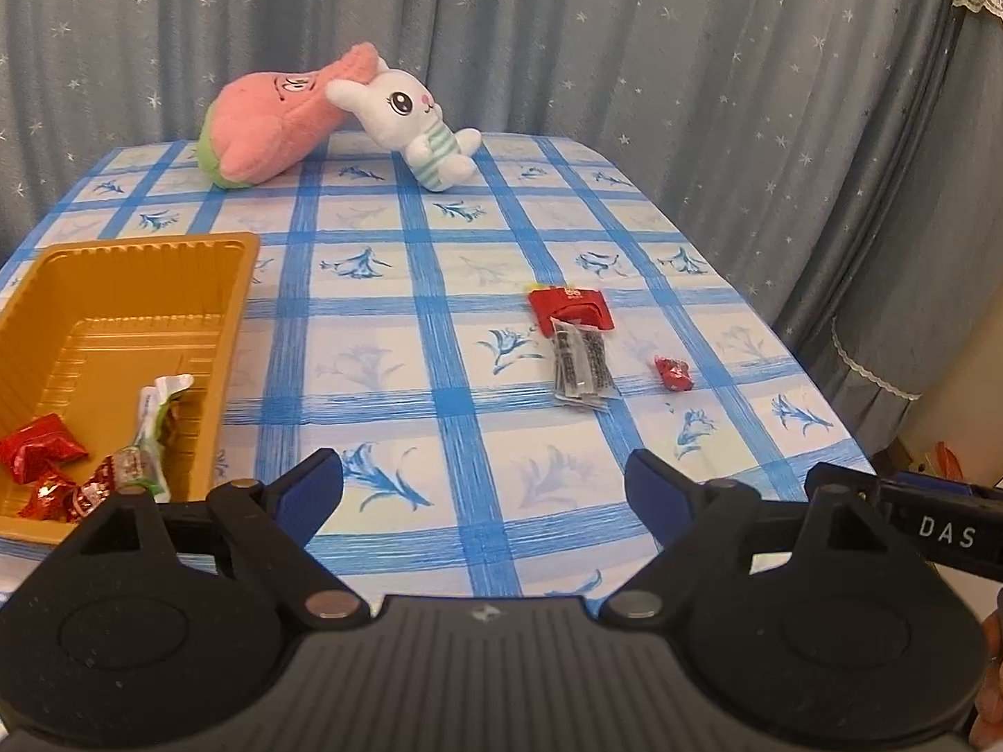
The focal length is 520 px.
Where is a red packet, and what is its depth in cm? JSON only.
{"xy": [571, 305], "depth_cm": 42.5}
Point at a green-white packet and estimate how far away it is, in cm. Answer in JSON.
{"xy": [154, 418], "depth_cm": 26.8}
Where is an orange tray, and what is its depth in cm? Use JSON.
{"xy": [151, 258], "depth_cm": 35.3}
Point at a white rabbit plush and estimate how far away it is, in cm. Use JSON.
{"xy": [415, 121], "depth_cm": 53.1}
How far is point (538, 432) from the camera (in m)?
0.350
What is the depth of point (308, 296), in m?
0.423
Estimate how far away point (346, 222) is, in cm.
52.4
